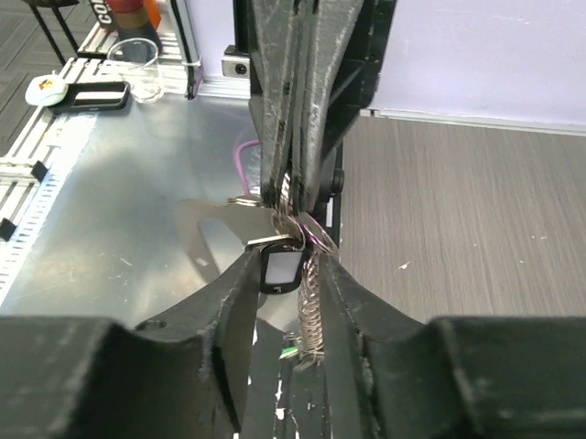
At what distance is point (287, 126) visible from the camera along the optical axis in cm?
11.9

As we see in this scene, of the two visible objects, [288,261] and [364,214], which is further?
[364,214]

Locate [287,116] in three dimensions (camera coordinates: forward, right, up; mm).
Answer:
(119, -2, 34)

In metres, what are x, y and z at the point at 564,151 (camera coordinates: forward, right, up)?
(0.673, 0.512, 0.129)

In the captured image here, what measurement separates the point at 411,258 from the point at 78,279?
0.500 meters

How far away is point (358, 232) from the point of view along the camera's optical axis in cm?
57.5

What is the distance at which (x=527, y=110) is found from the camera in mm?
743

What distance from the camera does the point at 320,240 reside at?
14.1 cm

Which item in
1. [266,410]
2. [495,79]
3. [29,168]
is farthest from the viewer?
[495,79]

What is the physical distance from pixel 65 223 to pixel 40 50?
2.046 m

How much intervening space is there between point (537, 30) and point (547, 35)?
0.021 meters

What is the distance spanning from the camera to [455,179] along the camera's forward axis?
2.075 ft

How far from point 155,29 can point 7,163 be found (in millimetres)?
404

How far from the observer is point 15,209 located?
0.580 m

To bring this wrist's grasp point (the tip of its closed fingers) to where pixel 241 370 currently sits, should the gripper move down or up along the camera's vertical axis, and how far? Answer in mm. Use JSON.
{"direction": "down", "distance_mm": 22}

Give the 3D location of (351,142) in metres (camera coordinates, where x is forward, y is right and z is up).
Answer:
(0.672, 0.106, 0.144)

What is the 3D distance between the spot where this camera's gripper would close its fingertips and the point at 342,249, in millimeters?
418

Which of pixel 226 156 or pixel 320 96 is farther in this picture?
pixel 226 156

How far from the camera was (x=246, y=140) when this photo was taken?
2.185 feet

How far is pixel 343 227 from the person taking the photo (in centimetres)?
57.9

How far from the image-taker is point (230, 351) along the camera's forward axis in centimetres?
7.7

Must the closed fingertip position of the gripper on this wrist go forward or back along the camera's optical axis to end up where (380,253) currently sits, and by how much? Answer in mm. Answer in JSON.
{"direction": "forward", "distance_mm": 407}

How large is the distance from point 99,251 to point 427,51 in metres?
0.660

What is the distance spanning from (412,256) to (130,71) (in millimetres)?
603

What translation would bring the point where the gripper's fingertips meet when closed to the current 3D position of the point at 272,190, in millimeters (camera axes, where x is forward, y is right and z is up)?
(-29, -5, 28)

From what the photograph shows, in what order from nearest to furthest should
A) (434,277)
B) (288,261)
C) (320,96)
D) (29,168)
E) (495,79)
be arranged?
1. (320,96)
2. (288,261)
3. (434,277)
4. (29,168)
5. (495,79)
